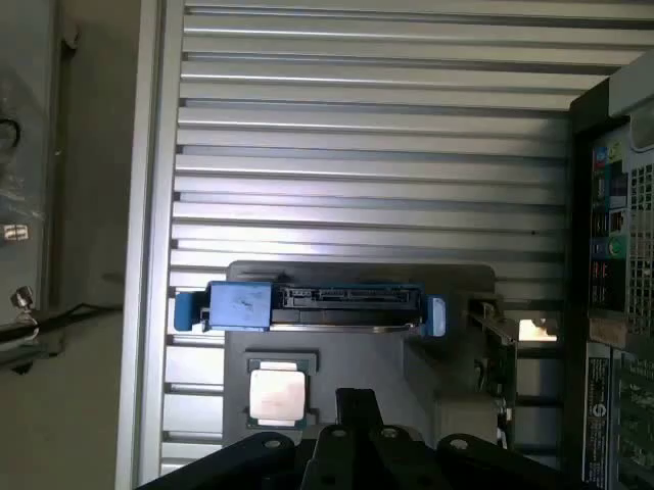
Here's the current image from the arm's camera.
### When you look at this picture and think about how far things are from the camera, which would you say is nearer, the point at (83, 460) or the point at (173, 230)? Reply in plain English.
That would be the point at (173, 230).

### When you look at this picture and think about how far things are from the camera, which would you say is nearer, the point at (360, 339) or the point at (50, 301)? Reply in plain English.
That would be the point at (360, 339).

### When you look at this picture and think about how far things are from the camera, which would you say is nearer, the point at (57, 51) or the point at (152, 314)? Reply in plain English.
That would be the point at (152, 314).

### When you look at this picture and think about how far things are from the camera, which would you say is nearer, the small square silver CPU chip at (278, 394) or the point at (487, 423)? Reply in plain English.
That would be the point at (487, 423).

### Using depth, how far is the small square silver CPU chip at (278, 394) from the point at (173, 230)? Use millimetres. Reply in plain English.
approx 160mm

